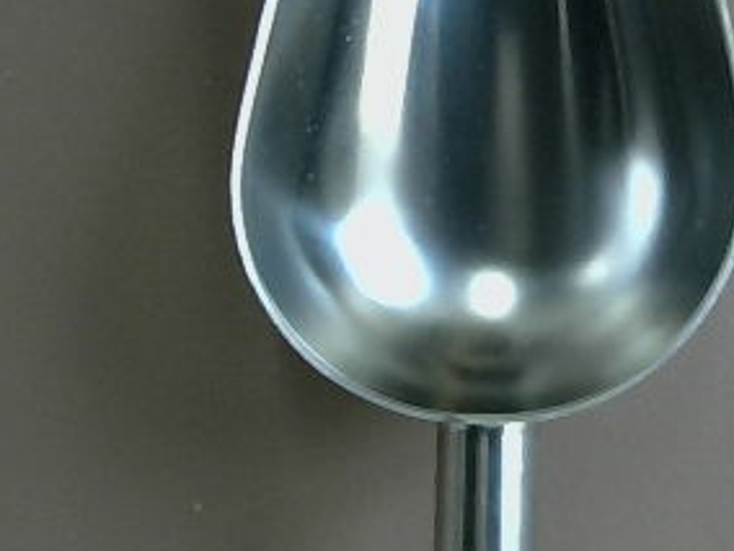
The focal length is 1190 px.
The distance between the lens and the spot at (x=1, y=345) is 0.289 meters.
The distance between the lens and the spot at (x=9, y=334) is 0.289 meters.
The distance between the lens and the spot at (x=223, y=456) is 0.282 meters.
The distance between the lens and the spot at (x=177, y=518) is 0.285 meters.
